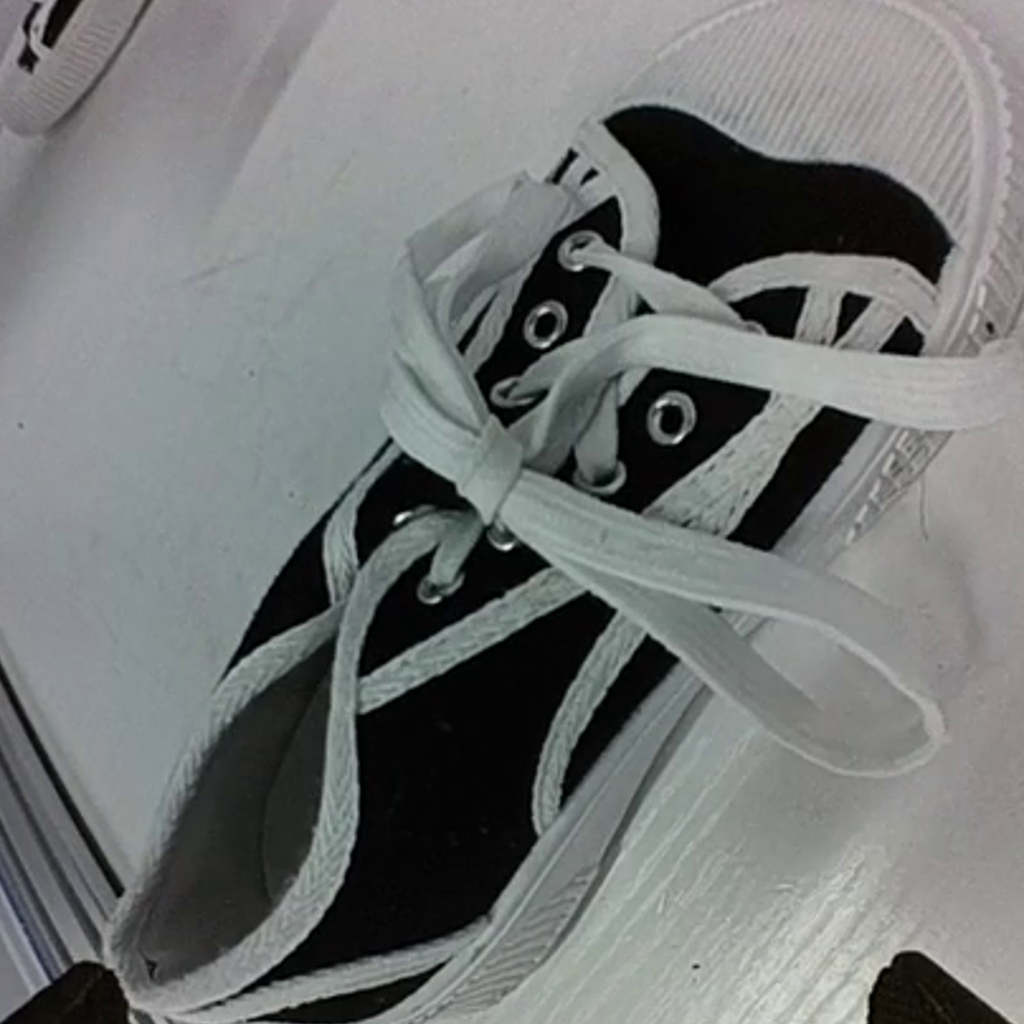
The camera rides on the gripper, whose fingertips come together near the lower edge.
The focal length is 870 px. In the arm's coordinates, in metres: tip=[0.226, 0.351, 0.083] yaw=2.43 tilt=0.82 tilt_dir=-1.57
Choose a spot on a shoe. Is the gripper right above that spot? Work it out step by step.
Shoe: pixel (685, 351)
Where the gripper would land: (757, 874)
Error right in the image ≈ 0.010 m, ignoring height (the point only appears left of the landing spot because of the viewpoint)
Error up in the image ≈ 0.086 m
Image right, in the arm's axes = (cos(yaw), sin(yaw)) = (cos(2.43), sin(2.43)) = (-0.757, 0.653)
Image up, in the arm's axes = (-sin(yaw), cos(yaw)) = (-0.653, -0.757)
Move = error right × image right + error up × image up = 0.010 × (-0.757, 0.653) + 0.086 × (-0.653, -0.757) = (-0.064, -0.059) m
New position = tip + move = (0.226, 0.351) + (-0.064, -0.059) = (0.162, 0.292) m
Length of the move = √((-0.064)² + (-0.059)²) = 0.087 m
Lined up (within 0.02 m)? 0.087 ≥ 0.02, so no
